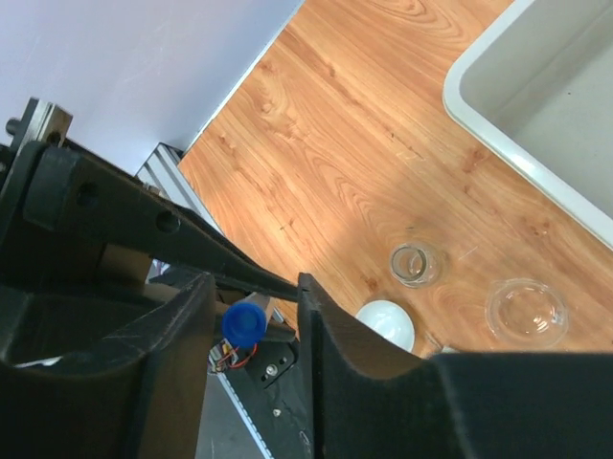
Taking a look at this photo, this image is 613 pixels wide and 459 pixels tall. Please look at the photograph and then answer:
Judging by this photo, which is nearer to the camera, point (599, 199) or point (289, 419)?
point (599, 199)

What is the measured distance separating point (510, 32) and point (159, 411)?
0.335 metres

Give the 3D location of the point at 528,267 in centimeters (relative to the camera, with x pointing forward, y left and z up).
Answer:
(40.4, -20.7, -3.5)

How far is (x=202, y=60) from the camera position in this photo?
1.942 ft

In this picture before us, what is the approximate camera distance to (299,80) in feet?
1.802

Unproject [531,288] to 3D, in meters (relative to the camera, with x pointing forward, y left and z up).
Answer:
(0.400, -0.208, -0.055)

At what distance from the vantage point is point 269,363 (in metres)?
0.510

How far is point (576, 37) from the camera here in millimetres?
371

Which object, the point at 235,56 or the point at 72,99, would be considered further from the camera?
the point at 235,56

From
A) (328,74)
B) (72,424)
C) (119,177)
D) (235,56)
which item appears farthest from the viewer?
(235,56)

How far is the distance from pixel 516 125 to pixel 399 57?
15.5cm

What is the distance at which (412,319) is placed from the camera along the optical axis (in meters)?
0.445

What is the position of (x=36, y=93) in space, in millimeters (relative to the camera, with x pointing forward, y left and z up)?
(481, 336, 170)

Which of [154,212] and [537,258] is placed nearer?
[154,212]

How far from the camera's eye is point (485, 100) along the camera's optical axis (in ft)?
1.160

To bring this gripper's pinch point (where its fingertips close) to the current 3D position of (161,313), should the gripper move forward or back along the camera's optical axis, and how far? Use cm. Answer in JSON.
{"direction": "back", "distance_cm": 5.0}

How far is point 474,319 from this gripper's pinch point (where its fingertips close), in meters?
0.334

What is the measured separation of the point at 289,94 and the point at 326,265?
0.778 feet

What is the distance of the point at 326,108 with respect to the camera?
1.723 ft

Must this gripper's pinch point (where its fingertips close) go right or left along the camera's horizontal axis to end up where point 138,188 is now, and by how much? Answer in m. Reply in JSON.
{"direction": "left", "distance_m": 0.036}

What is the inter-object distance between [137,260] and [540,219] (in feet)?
1.222

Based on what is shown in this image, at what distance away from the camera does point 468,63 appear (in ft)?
1.001

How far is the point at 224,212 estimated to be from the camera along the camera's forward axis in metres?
0.583

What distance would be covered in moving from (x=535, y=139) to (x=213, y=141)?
41.3 centimetres

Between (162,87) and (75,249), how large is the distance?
0.520 meters

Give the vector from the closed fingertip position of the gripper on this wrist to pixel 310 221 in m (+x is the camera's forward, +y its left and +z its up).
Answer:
(0.368, -0.023, 0.029)

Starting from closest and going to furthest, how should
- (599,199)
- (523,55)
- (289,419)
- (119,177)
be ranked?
(119,177) → (523,55) → (599,199) → (289,419)
